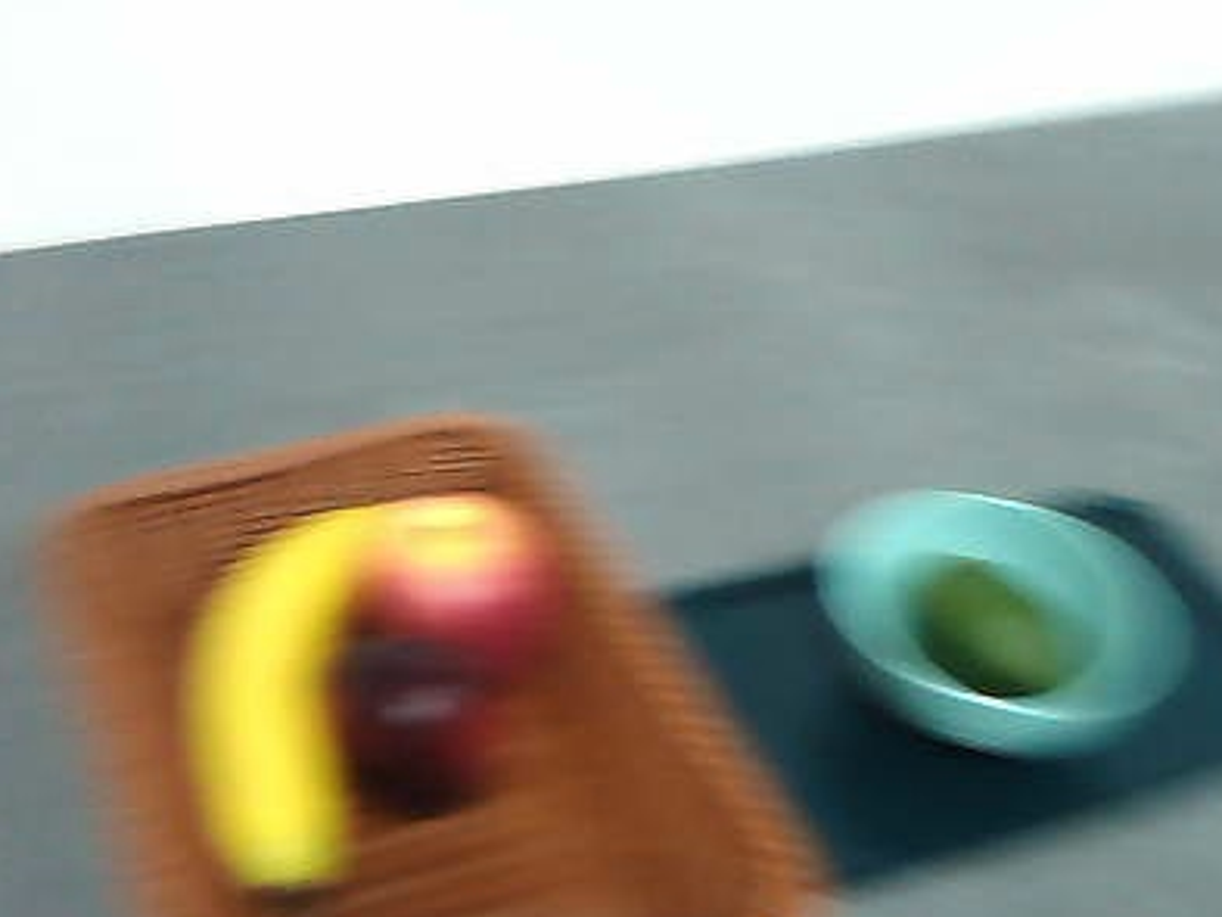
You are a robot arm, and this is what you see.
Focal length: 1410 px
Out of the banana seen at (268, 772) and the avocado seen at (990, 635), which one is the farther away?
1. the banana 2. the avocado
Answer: 2
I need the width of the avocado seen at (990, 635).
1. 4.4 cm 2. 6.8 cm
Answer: 1
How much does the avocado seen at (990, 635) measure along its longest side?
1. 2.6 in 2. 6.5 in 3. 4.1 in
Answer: 1
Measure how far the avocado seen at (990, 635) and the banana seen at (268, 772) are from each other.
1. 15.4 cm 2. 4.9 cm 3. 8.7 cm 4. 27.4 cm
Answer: 4
